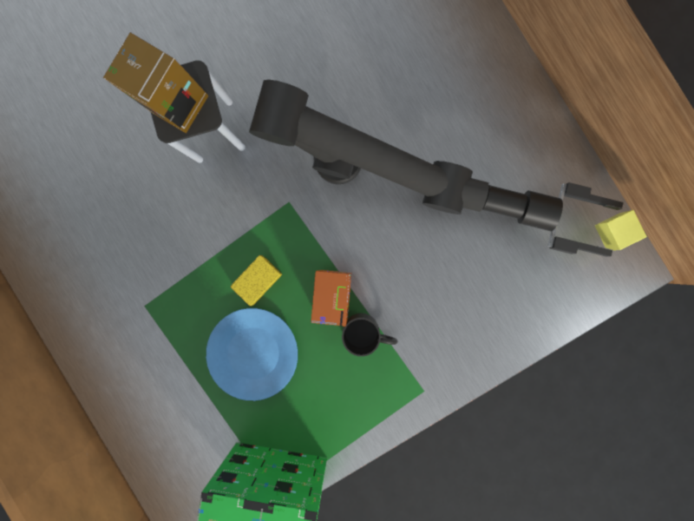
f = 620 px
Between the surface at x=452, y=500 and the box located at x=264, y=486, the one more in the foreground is the box located at x=264, y=486.
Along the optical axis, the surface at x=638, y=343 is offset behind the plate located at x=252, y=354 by 0.8 meters.
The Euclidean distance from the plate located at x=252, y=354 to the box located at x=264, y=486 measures 0.3 meters.
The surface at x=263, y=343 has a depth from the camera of 1.3 meters.
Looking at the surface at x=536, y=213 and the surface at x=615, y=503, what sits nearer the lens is the surface at x=536, y=213.
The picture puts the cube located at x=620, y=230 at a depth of 1.1 meters.
